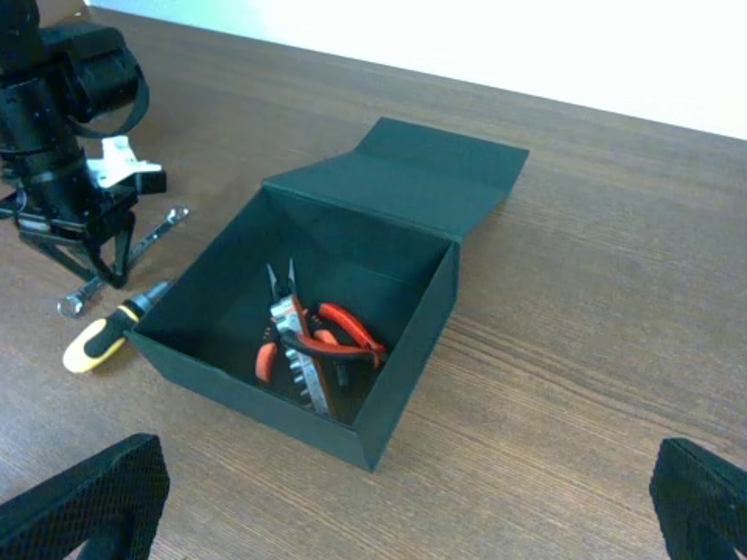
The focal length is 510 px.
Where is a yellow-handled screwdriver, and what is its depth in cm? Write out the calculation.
Location: (98, 341)
Opposite edges: (70, 369), (150, 289)
Apparent size = √((150 − 70)² + (369 − 289)²) = 113 px
Actual size ≈ 9.7 cm
Depth = focal length × actual size ÷ apparent size = 510 × 9.7 ÷ 113 = 43.8 cm
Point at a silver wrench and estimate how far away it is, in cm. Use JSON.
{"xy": [72, 305], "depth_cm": 49.7}
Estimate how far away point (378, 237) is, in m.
0.46
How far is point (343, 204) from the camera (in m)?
0.45
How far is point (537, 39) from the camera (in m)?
0.64
